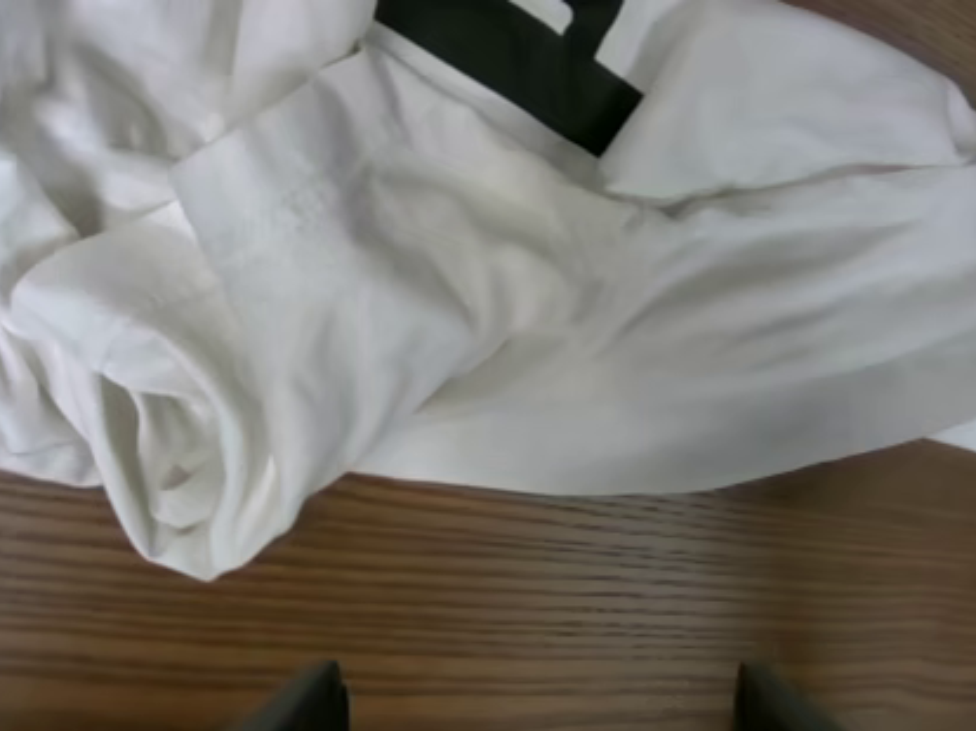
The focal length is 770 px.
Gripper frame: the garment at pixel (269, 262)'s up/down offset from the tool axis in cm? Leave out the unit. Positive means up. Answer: +3.2
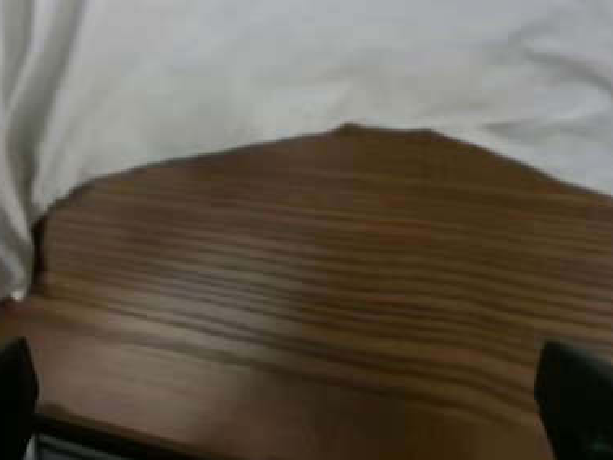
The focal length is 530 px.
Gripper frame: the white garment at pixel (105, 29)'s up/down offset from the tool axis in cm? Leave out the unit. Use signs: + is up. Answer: +1.3
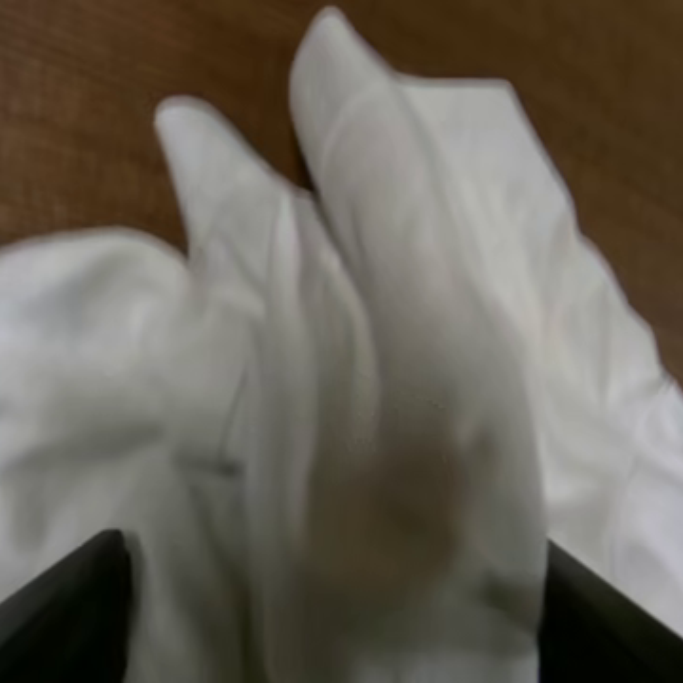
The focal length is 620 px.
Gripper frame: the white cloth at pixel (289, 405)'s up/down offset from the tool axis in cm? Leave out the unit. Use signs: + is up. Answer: +1.7
